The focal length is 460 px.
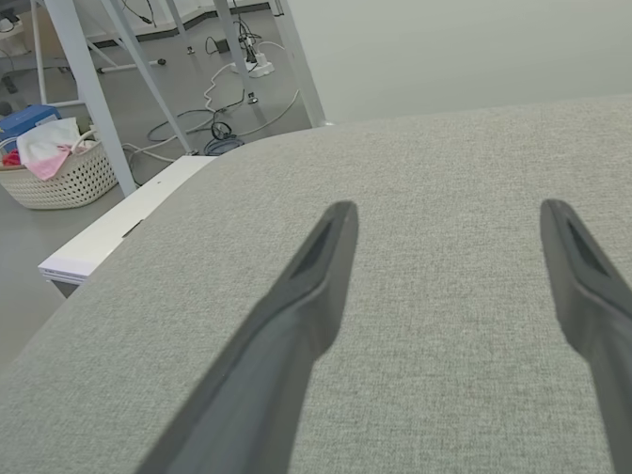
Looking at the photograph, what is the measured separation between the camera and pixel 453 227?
0.286m

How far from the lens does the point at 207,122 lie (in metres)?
1.675

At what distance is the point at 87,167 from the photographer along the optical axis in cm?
136.9

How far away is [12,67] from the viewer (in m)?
2.627

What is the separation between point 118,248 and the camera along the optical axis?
454mm

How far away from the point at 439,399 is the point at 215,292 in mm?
172

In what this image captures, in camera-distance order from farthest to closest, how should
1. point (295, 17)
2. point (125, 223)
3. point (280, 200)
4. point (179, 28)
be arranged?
point (179, 28), point (125, 223), point (295, 17), point (280, 200)

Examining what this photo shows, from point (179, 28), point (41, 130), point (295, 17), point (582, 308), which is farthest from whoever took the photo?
point (179, 28)

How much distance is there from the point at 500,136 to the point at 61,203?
4.457ft

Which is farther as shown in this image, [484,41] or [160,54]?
[160,54]

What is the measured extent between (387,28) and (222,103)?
125.7 cm

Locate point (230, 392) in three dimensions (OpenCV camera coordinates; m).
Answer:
(-0.011, 0.021, 0.068)

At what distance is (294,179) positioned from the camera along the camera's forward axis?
41.3cm

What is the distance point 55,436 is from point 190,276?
11.4 cm

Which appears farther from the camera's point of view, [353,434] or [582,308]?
[353,434]

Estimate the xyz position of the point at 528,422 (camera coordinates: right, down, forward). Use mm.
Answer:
(88, 79, 187)

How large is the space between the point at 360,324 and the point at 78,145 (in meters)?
1.315

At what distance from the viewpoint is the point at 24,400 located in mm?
321

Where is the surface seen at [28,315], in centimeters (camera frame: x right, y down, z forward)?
(-59.3, 16.0, 113.7)

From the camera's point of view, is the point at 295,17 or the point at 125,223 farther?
the point at 125,223

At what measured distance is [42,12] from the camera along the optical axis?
233.8cm

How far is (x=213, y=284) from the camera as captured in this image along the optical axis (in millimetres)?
336

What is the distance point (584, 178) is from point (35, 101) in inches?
108.11
